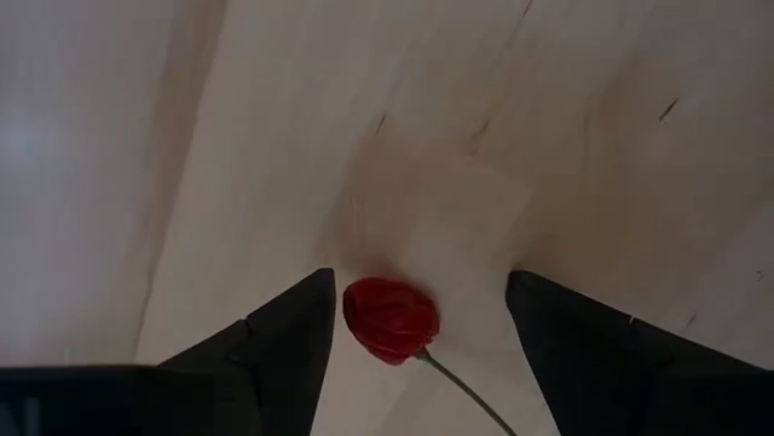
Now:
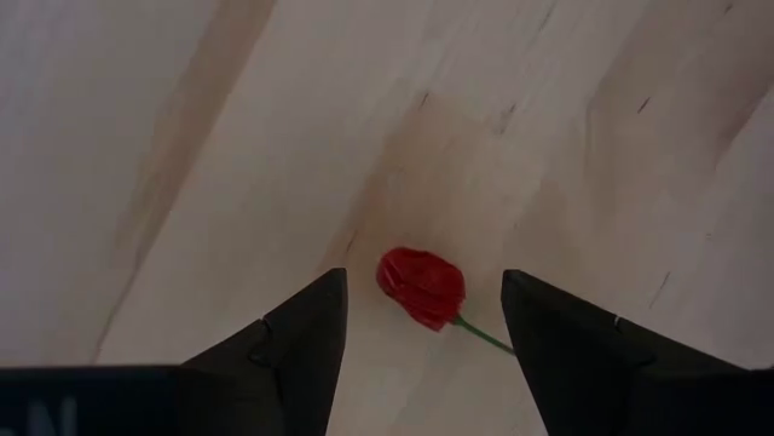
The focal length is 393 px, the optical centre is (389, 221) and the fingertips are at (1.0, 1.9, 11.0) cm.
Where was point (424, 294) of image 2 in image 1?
[386, 332]
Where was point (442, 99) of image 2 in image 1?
[401, 122]
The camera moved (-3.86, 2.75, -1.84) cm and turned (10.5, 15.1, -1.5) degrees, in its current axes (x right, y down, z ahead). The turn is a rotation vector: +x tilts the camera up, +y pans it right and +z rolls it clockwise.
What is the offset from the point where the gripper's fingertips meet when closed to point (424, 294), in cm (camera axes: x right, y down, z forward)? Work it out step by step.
Match in image 1: (386, 332)
Lens distortion: small
With the camera's turn undone = (386, 332) rotated by (-10.5, -15.1, 1.5) degrees = (271, 420)
Parallax in x = 271 - 424 = -153 px
Pixels from centre = 271 - 389 = -118 px
Depth = (focal length * move right - pixels from centre * move ahead) / parallax = (393 * (-3.86) - (-118) * (-1.84)) / (-153) = (-1516.98 - 217.12) / (-153) = -1734.1 / (-153) = 11.3 cm
Right of the camera = (x - centre x) * depth / focal length = (424 - 389) * 11.3 / 393 = 1.0 cm
Down from the camera = (y - centre y) * depth / focal length = (294 - 221) * 11.3 / 393 = 2.1 cm
From the fingertips = (right, down, depth) - fingertips = (1.0, 2.1, 11.3) - (1.0, 1.9, 11.0) = (0.0, 0.2, 0.3) cm
If I closed now, would that point be between the fingertips? yes
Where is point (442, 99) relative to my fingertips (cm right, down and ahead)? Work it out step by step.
Match in image 1: (401, 122)
Lens distortion: small
With the camera's turn undone = (401, 122) rotated by (-10.5, -15.1, 1.5) degrees = (298, 194)
Parallax in x = 298 - 442 = -144 px
Pixels from centre = 298 - 389 = -91 px
Depth = (focal length * move right - pixels from centre * move ahead) / parallax = (393 * (-3.86) - (-91) * (-1.84)) / (-144) = (-1516.98 - 167.44) / (-144) = -1684.42 / (-144) = 11.7 cm
Right of the camera = (x - centre x) * depth / focal length = (442 - 389) * 11.7 / 393 = 1.6 cm
Down from the camera = (y - centre y) * depth / focal length = (99 - 221) * 11.7 / 393 = -3.6 cm
From the fingertips = (right, down, depth) - fingertips = (1.6, -3.6, 11.7) - (1.0, 1.9, 11.0) = (0.6, -5.5, 0.7) cm
If I closed now, would that point be between the fingertips? no
